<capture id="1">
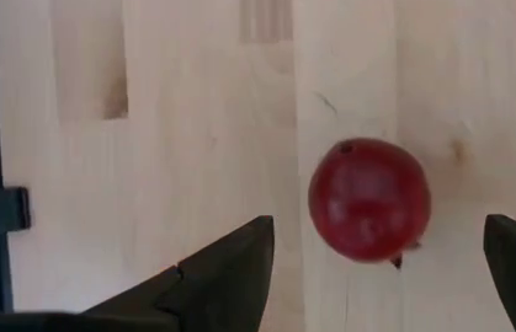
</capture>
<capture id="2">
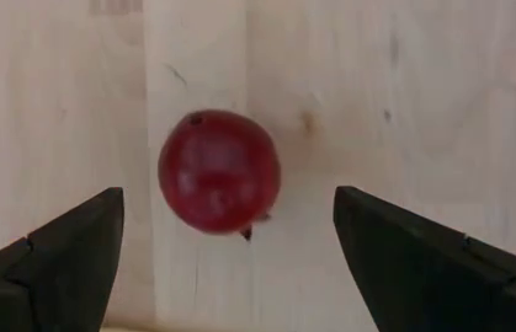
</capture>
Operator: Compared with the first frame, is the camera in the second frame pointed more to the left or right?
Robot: right
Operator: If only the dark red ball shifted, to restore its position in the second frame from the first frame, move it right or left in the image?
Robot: left
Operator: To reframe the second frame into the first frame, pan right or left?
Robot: left
